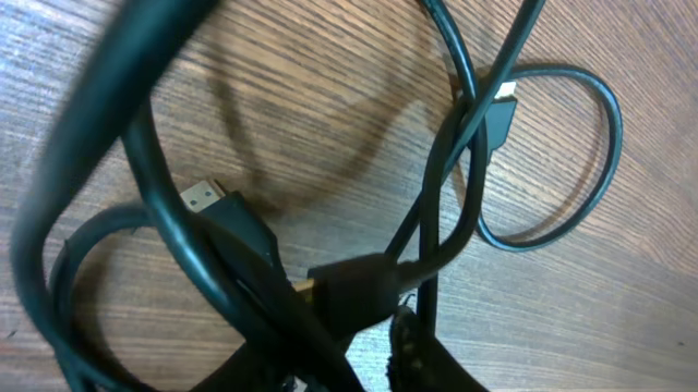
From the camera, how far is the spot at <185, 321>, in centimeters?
12.9 centimeters
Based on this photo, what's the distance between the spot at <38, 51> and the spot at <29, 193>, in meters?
0.038 meters
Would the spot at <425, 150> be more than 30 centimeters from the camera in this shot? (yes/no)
no
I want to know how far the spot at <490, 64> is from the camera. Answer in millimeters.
148 millimeters
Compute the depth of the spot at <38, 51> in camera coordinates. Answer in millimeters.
89 millimeters
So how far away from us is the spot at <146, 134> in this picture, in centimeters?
6.8 centimeters
